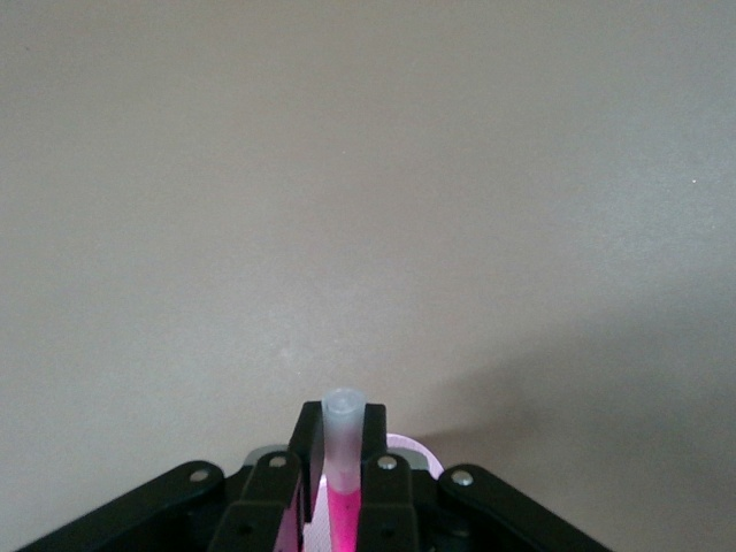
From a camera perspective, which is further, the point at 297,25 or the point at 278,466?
the point at 297,25

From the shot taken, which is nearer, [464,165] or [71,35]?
[464,165]

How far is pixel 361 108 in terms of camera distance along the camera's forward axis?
1.096 feet

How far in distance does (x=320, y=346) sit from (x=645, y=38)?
311 mm

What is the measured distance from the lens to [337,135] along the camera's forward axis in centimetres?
33.5

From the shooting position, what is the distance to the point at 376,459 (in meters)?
0.12

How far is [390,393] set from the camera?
305 millimetres

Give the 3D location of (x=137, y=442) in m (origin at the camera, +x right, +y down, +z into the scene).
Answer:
(-0.176, 0.121, 0.333)

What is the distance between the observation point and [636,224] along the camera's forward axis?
291 millimetres

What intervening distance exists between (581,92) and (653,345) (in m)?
0.18

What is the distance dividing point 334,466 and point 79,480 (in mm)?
290

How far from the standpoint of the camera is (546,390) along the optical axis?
0.29m

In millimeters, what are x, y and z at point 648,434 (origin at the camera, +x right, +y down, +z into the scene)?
(171, 95, 274)

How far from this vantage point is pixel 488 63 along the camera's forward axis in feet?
1.05

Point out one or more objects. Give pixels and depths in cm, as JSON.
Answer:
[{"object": "pink marker", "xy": [342, 460], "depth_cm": 15.4}]

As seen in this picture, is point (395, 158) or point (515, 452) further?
point (395, 158)

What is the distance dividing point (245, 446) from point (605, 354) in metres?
0.25

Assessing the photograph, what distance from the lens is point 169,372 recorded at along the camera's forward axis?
0.34 meters
